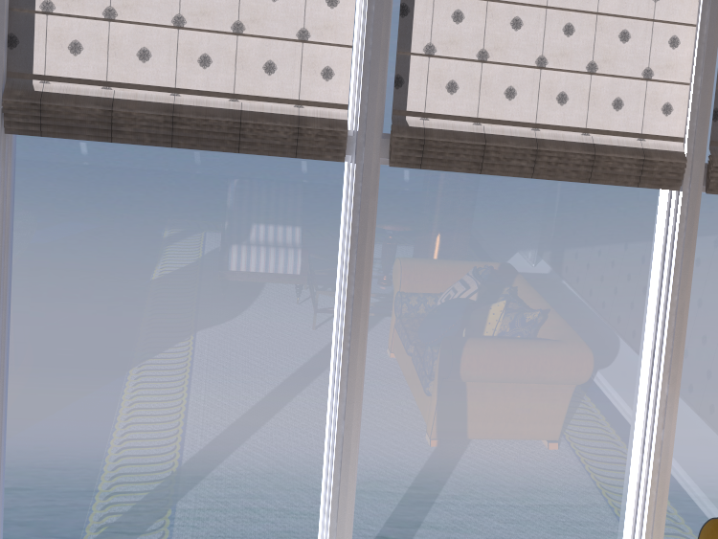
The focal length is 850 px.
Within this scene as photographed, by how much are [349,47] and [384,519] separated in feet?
75.8

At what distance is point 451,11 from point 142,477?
22.1 metres

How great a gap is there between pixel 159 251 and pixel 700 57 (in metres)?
22.3

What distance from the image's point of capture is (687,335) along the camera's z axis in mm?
26462

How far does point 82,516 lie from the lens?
2318 centimetres

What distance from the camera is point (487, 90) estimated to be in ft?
12.1

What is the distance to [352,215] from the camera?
3.61 meters

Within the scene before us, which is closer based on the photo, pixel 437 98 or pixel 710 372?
pixel 437 98

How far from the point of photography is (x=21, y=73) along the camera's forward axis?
11.1ft

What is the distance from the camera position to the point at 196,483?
24.0m

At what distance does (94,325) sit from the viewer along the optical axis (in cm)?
2388

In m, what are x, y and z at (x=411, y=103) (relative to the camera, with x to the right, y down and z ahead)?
(0.22, -0.70, 3.63)

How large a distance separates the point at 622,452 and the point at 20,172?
19.6 meters

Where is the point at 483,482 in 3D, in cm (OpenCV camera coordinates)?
(382, 651, 2568)

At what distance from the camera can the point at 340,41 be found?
11.7 feet

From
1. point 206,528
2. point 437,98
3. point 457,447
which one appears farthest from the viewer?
point 457,447

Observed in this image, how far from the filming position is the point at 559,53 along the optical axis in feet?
12.2

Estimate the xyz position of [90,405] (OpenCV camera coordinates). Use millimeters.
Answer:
(-7400, 3752, 23451)

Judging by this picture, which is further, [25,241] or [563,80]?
[25,241]

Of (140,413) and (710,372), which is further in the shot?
(710,372)

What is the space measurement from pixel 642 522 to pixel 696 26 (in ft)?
7.56

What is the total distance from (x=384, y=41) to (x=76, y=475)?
2210 centimetres

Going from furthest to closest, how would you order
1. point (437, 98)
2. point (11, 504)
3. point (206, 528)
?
point (206, 528) → point (11, 504) → point (437, 98)
